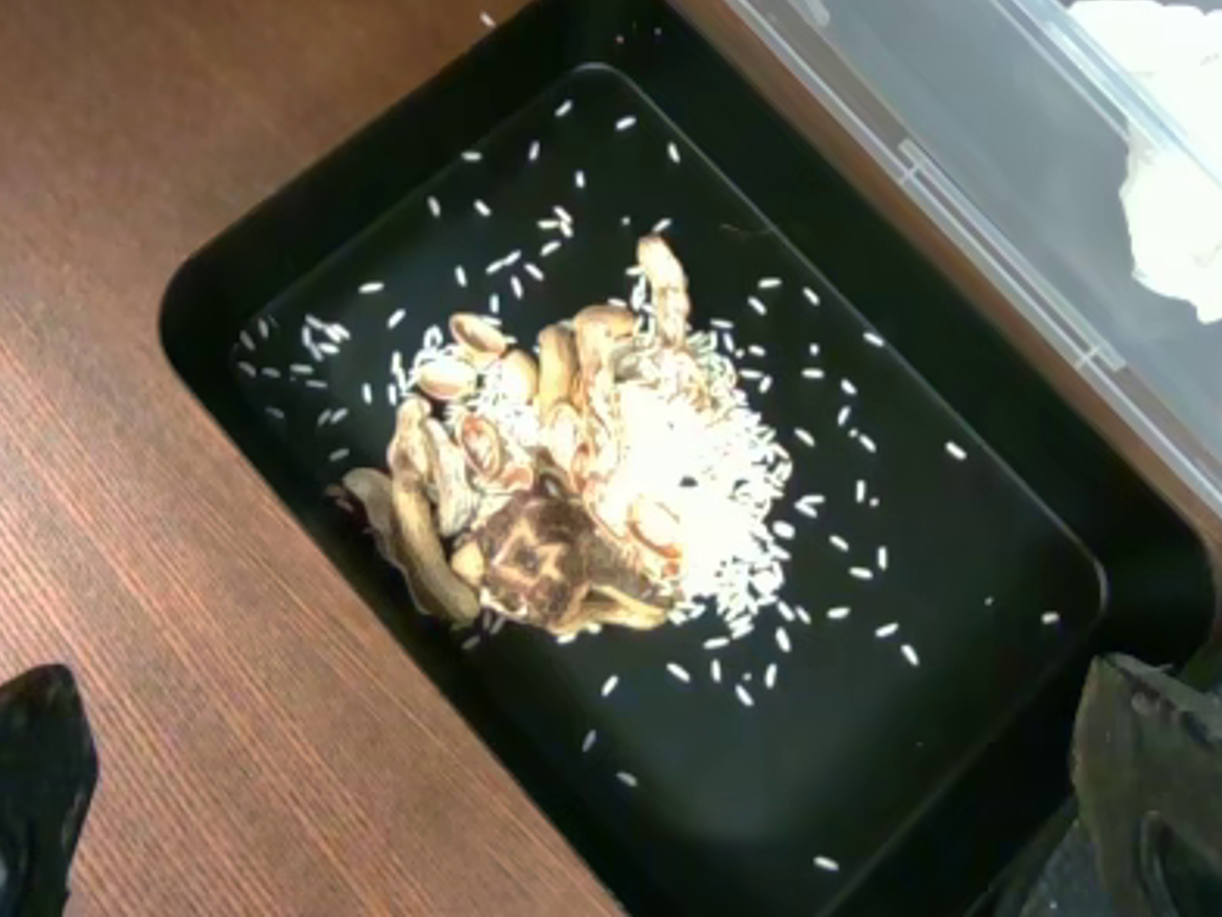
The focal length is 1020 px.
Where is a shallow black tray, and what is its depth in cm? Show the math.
Location: (890, 762)
Edge pixels: (351, 144), (1024, 838)
Span in pixels = √((1024 - 351)² + (838 - 144)²) = 967 px
Physical span ≈ 28.8 cm
Depth = focal length · physical span / span in pixels = 1020 · 28.8 / 967 = 30.4 cm
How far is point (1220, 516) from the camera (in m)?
0.331
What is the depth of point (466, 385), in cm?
32.2
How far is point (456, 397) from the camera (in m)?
0.321
